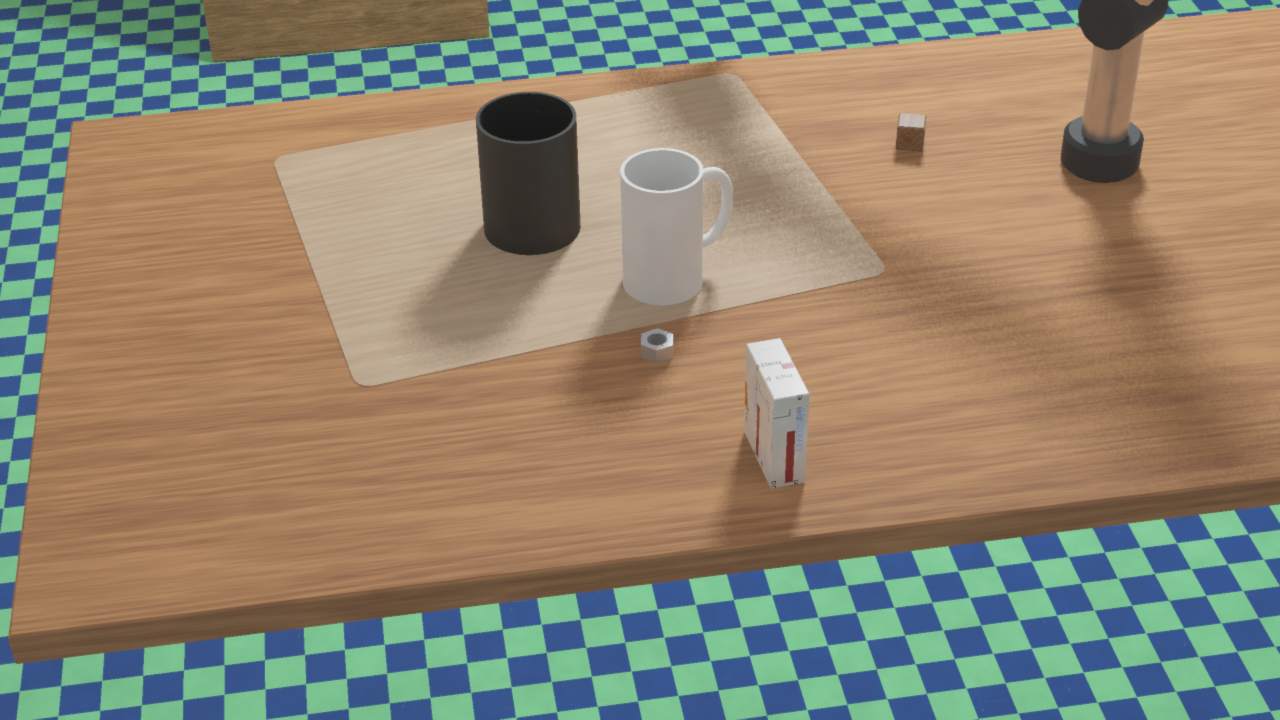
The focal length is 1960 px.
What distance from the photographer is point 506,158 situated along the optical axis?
1652 millimetres

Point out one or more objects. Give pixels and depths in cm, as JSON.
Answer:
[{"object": "nut", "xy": [657, 345], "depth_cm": 158.5}]

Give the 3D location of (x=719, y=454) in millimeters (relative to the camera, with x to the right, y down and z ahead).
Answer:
(61, 72, 1498)

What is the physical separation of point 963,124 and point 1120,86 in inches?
7.01

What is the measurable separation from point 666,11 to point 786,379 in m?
2.70

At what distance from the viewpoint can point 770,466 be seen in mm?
1456

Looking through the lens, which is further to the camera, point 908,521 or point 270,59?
point 270,59

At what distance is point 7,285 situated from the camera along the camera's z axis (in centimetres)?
329.8

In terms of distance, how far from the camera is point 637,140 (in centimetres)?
185.8

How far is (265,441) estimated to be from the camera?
1.52 metres

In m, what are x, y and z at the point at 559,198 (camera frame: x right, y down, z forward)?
(-0.069, -0.139, 1.685)

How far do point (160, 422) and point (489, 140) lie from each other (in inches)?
14.19

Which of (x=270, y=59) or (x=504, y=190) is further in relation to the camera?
(x=270, y=59)

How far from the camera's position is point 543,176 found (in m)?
1.66

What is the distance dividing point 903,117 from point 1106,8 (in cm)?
22.5

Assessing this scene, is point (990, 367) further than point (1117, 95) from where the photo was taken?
No

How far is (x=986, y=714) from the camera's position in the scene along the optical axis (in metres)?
2.52

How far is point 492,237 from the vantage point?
171.8 cm
